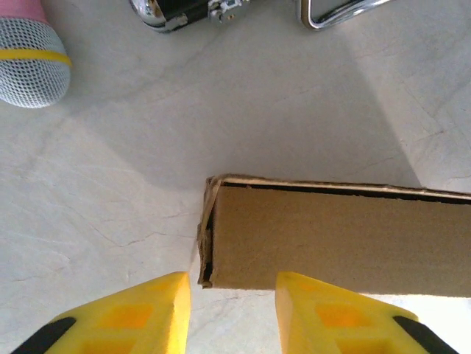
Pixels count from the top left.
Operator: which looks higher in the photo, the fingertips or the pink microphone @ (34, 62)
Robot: In the photo, the pink microphone @ (34, 62) appears higher than the fingertips.
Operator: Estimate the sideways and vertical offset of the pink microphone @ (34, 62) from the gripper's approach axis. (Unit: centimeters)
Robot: It's 11.8cm to the left and 5.9cm up.
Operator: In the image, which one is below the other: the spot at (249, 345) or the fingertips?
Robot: The spot at (249, 345) appears below the fingertips in the image.
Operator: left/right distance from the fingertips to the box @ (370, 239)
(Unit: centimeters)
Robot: That's 6.7cm to the right.
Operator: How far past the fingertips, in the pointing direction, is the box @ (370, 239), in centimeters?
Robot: I'd say 4.5cm.
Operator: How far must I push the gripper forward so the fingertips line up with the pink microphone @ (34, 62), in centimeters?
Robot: 11.6cm forward.
